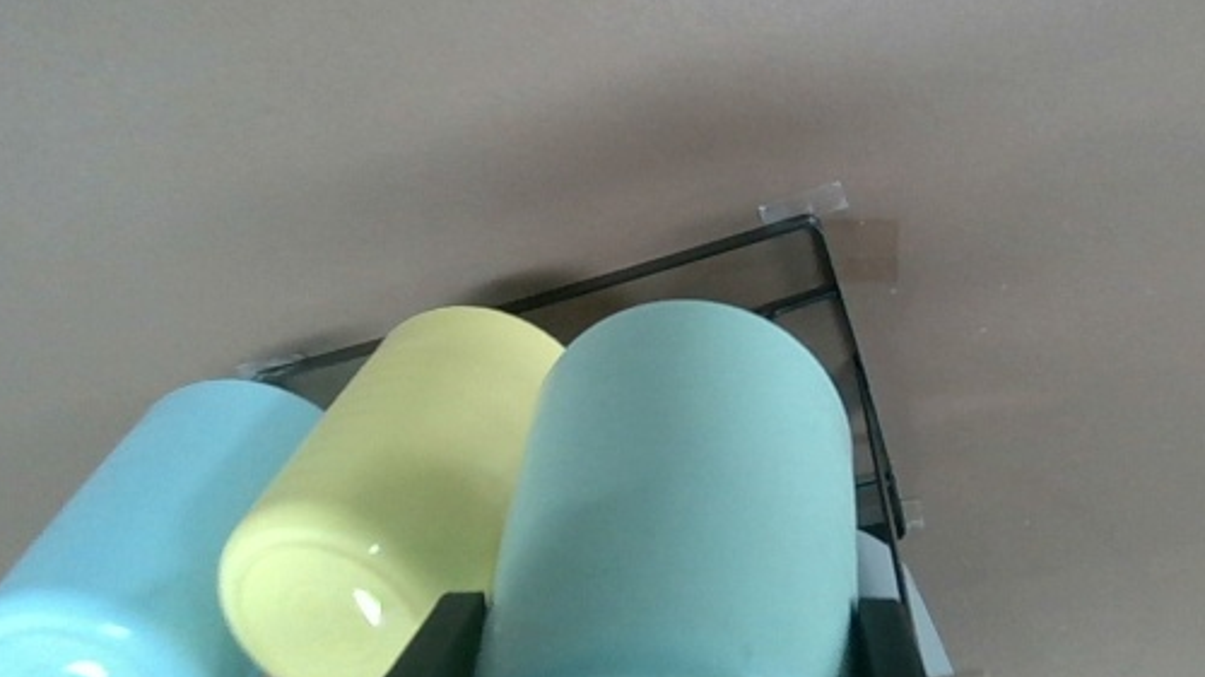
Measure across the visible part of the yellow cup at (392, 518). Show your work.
Real span ~ 10.3 cm
Edge pixels: (271, 676), (539, 329)
Span in the image = sqrt((539 - 271)**2 + (676 - 329)**2) = 438 px
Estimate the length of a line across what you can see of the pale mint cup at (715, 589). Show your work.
Real span ~ 5.7 cm
Edge pixels: (495, 589), (854, 589)
Span in the image = 854 - 495 = 359 px
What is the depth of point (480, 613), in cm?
15.2
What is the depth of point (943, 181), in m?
0.324
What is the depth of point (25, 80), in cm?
32.0
